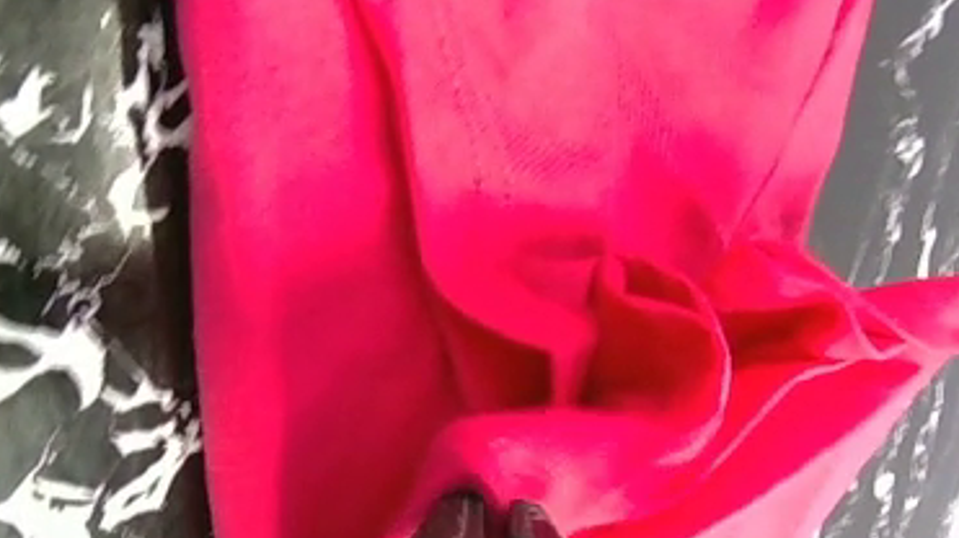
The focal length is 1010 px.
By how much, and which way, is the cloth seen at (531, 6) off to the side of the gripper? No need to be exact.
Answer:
Right 6 mm
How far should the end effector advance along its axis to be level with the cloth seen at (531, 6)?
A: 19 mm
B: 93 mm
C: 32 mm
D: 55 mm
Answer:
B
